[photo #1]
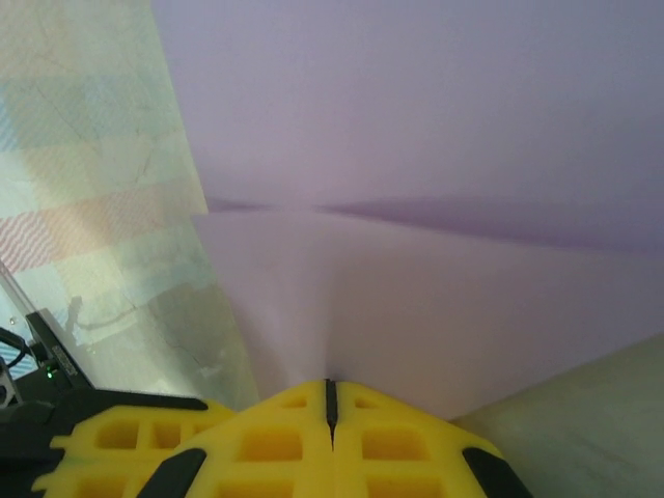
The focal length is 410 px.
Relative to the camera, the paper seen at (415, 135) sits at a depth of 2.4 inches.
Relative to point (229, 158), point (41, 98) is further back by 3.0 inches.
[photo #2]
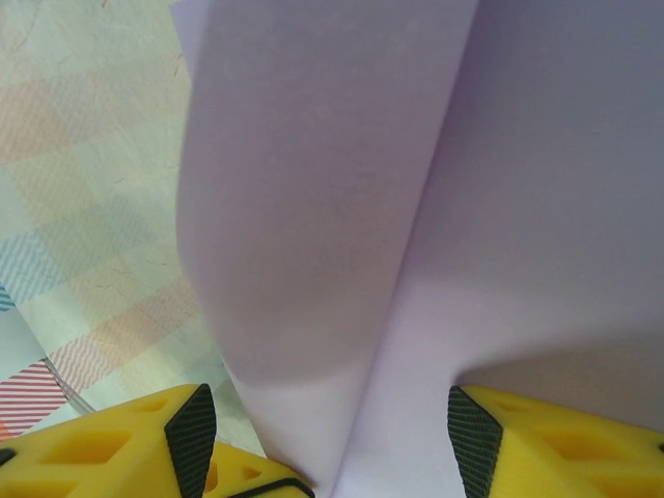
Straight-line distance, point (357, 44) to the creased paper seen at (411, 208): 1.2 inches.
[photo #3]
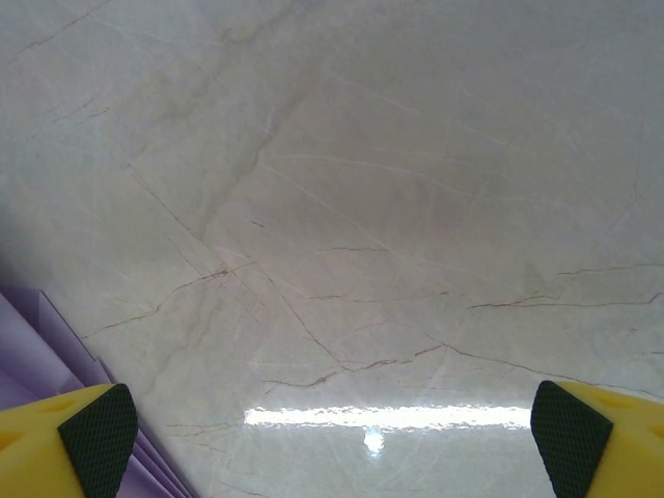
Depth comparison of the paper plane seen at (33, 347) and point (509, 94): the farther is the paper plane seen at (33, 347).
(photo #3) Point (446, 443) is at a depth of 5.5 inches.
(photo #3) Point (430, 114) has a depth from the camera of 4.9 inches.
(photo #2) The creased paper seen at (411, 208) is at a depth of 3.0 inches.
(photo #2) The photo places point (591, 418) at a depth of 2.8 inches.
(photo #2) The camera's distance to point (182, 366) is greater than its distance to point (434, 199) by 5.1 inches.
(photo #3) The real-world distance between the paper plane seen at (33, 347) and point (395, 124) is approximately 7.4 inches.
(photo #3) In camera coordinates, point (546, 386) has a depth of 3.5 inches.
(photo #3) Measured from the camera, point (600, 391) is 3.3 inches away.
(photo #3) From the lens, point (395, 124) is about 5.1 inches away.
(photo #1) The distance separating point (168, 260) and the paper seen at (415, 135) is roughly 4.1 inches.
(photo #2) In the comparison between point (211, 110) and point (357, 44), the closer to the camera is point (357, 44).
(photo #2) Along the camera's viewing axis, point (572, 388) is 2.9 inches out.
